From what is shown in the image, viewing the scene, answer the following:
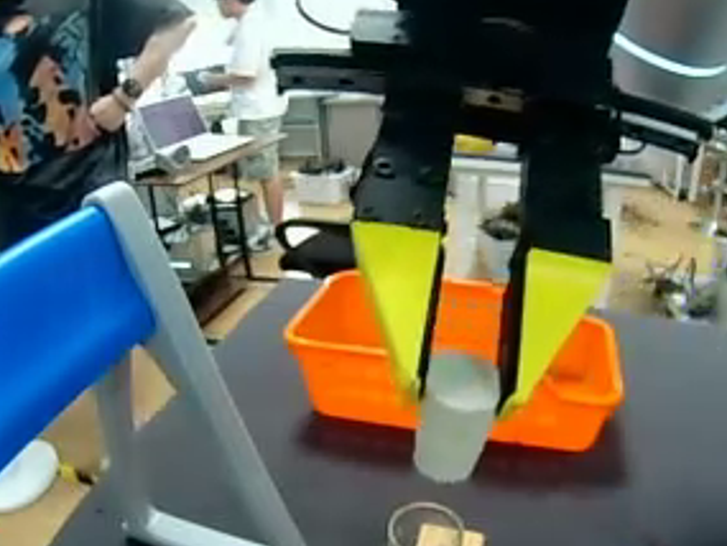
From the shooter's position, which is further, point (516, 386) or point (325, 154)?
point (325, 154)

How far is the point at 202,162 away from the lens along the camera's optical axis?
193.2 centimetres

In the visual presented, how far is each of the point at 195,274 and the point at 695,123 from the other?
8.538 feet

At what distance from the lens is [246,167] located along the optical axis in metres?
3.02

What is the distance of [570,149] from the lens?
5.49 inches

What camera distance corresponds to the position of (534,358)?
0.11 metres

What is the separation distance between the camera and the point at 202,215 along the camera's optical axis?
277.5 centimetres

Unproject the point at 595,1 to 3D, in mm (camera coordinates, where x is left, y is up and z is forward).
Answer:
(-63, 82, 132)

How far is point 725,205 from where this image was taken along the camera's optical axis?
3.79 m

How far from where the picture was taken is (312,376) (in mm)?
480

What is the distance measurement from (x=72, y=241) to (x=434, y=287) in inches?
6.77

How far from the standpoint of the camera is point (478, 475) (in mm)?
417

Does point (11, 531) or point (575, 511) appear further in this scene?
point (11, 531)

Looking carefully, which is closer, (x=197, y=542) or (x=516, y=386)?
(x=516, y=386)

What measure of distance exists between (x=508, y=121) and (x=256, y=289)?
2.56 meters

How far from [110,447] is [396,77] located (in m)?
0.30

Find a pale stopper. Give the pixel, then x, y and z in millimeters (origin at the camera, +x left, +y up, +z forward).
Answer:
(452, 419), at (-19, -31, 112)

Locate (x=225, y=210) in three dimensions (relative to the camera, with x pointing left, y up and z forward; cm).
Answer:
(70.3, 34.0, 273.2)
